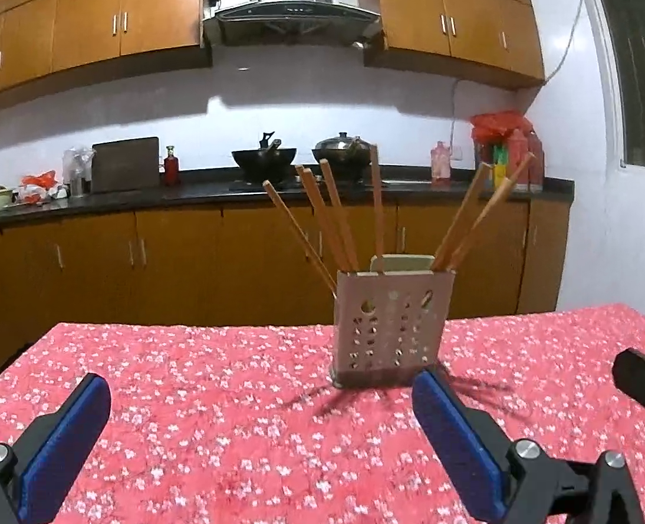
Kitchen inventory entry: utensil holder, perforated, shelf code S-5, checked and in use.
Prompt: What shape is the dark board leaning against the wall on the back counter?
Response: Roughly rectangular

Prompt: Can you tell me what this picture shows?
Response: It shows a kitchen with wooden cabinets and a dark counter behind a table with a red floral cloth, where a perforated holder of wooden sticks stands between black and blue gripper parts.

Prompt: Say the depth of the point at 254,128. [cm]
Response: 192

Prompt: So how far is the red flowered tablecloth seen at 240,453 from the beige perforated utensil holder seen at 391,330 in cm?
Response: 21

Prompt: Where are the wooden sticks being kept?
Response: They are standing in the holder with holes in it on the table.

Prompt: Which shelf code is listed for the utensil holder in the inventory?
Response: The utensil holder is listed under shelf code S-5.

